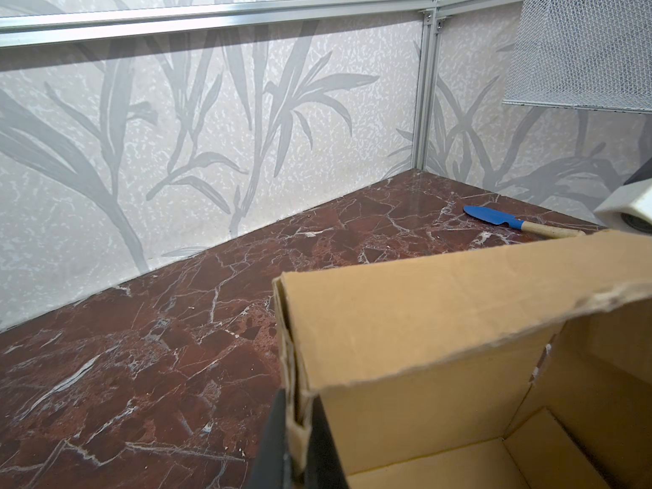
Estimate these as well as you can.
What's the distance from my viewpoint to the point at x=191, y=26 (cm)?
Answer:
44.8
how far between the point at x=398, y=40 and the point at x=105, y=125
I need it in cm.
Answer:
68.9
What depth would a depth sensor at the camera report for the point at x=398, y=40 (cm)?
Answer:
73.6
